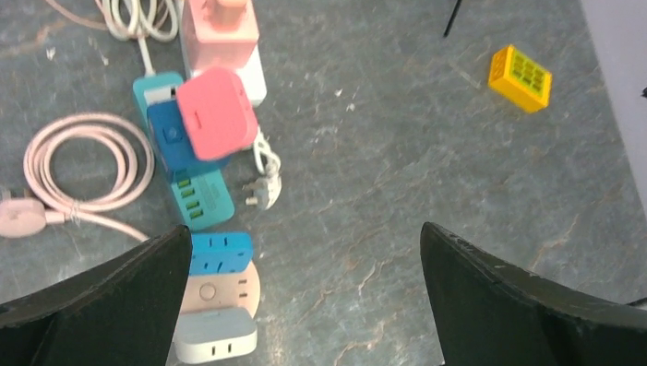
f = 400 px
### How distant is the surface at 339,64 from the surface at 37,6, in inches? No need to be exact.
~13 inches.

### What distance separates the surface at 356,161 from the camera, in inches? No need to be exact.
~20 inches.

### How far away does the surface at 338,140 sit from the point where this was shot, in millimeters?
~493 millimeters.

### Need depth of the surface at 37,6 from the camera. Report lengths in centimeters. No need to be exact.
~38 centimeters.

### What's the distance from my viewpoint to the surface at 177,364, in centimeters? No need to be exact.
~36 centimeters.

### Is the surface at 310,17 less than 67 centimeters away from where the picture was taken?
Yes.

